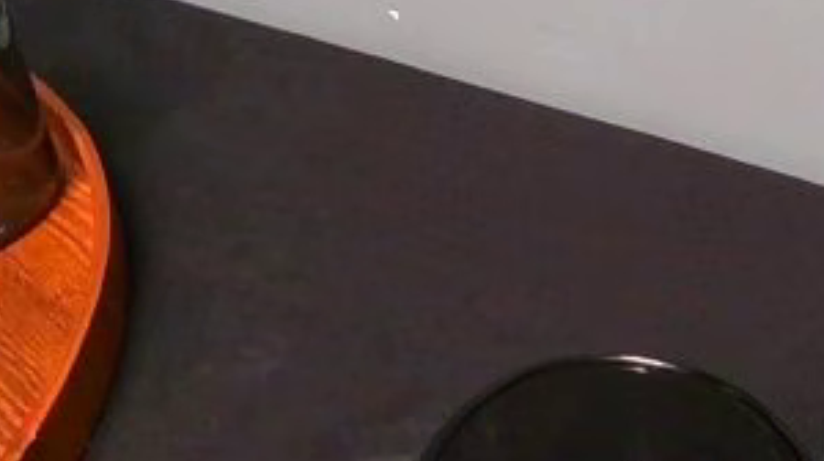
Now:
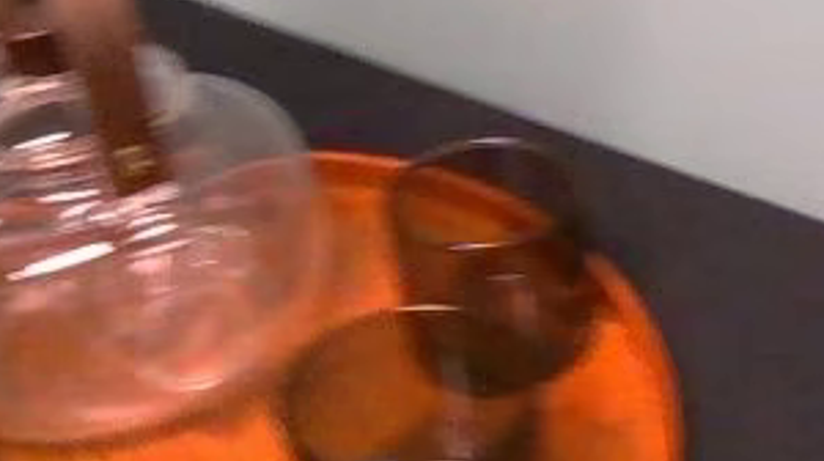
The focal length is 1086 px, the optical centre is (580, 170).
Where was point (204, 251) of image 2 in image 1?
out of view
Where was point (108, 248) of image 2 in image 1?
out of view
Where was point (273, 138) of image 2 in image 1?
out of view
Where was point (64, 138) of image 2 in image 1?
out of view
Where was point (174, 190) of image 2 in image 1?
out of view
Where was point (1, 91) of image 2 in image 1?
out of view
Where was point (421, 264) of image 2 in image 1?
out of view
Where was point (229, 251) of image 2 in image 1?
out of view
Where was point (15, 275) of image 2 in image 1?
out of view
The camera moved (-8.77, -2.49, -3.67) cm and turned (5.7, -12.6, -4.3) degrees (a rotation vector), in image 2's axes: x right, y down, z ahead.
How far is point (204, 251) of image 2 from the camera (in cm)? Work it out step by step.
Same point in image 1: out of view, so can't triangulate
Estimated depth ≈ 33.1 cm
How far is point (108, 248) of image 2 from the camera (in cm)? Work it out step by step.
Same point in image 1: out of view, so can't triangulate
Estimated depth ≈ 31.7 cm
